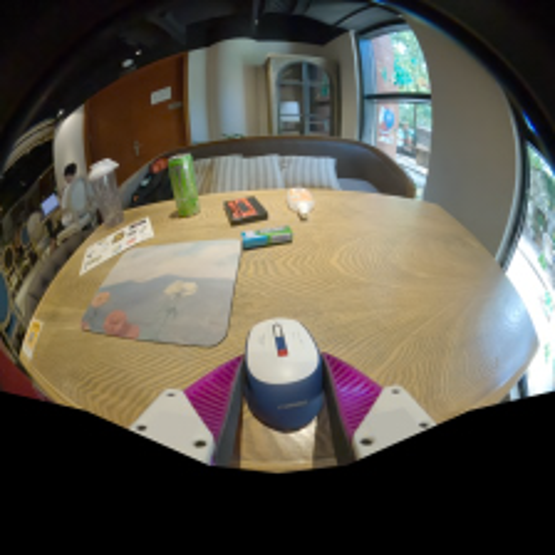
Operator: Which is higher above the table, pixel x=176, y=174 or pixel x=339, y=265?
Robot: pixel x=176, y=174
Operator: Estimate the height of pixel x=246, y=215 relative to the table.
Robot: ~1.6 cm
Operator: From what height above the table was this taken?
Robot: ~19.6 cm
